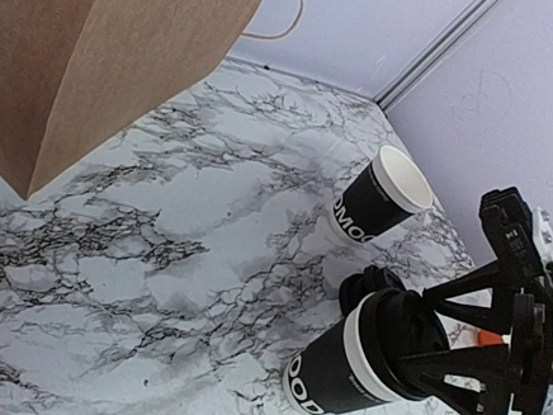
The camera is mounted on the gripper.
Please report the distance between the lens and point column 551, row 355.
Looks like 20.2 cm.
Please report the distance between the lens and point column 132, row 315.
Looks like 31.0 cm.
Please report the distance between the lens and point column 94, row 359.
Looks like 27.1 cm.
